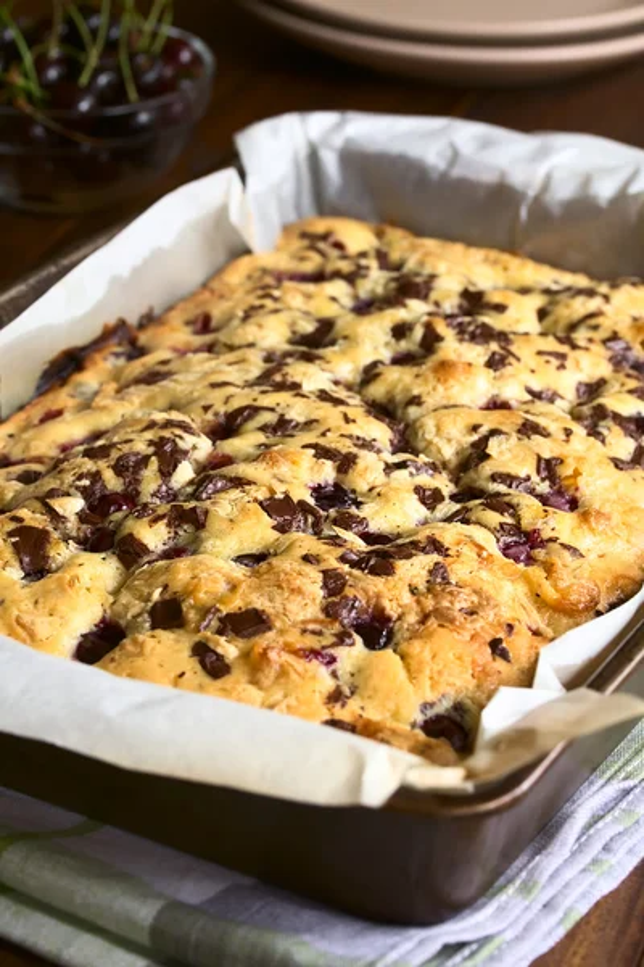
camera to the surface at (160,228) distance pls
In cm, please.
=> 83 cm, roughly.
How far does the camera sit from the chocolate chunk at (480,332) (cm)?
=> It's roughly 77 cm from the lens.
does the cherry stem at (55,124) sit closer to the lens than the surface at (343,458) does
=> No.
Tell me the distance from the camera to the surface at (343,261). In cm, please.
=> Looks like 83 cm.
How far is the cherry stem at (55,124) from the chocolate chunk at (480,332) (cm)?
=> It's about 22 cm.
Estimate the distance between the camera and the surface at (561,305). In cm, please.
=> I'd estimate 80 cm.
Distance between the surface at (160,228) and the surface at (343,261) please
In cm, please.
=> It's about 8 cm.
